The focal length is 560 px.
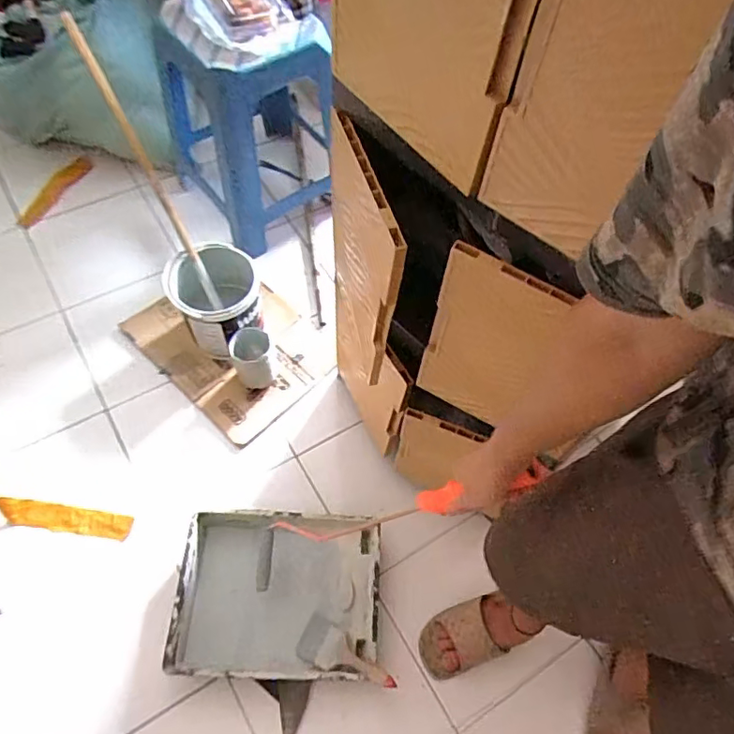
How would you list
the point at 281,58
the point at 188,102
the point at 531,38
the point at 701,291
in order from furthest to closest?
1. the point at 188,102
2. the point at 281,58
3. the point at 531,38
4. the point at 701,291

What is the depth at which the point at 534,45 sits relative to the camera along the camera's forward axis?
18.09 inches

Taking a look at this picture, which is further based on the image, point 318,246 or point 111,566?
point 318,246

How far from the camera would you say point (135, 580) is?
105.2 centimetres

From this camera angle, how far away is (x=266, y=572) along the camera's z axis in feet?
3.154

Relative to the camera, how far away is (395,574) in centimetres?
106.2

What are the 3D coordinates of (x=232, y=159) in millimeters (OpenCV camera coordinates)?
(-289, -447, 1247)

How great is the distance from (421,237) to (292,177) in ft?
2.656

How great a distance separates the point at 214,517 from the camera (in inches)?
41.19

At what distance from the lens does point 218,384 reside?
4.037 ft

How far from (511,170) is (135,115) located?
4.692ft

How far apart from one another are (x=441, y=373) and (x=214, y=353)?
638 mm

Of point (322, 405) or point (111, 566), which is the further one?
point (322, 405)

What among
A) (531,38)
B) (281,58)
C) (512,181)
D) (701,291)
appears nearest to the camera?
(701,291)

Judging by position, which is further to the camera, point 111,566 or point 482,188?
point 111,566

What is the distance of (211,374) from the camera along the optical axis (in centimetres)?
123.8

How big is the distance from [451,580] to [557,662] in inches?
9.07

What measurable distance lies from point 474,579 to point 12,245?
4.457 feet

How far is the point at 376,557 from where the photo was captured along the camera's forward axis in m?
1.025

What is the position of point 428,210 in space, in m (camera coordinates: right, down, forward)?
(0.084, -0.211, 0.768)

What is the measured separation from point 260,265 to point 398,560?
77.6 cm

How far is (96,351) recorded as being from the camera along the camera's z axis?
1.246 metres

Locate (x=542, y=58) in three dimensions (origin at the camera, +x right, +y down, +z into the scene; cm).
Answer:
(14.4, -25.2, 46.6)
